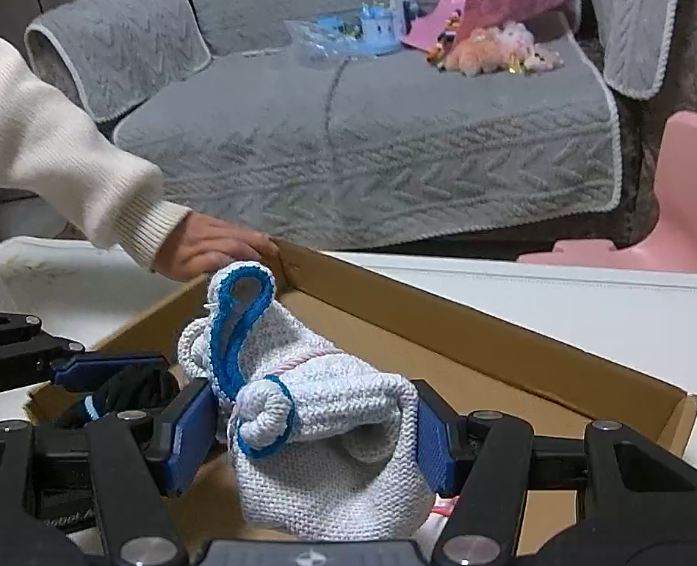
1. Please tell me the depth of the white glove at column 313, row 441 as seen from the camera.
~132 millimetres
2. Please tell me the depth of the point at column 345, row 36 as seen from the camera.
~1243 millimetres
3. Please tell me the depth of the point at column 562, row 62 as seen from the camera.
~993 millimetres
4. Please tell me the depth of the point at column 186, row 163 as seen from the camera.
~1201 millimetres
5. Please tell me the depth of the point at column 496, row 80 as seen from the camera.
~987 millimetres
6. Please tell me the depth of the point at column 574, row 324 as seen from the camera.
~345 millimetres
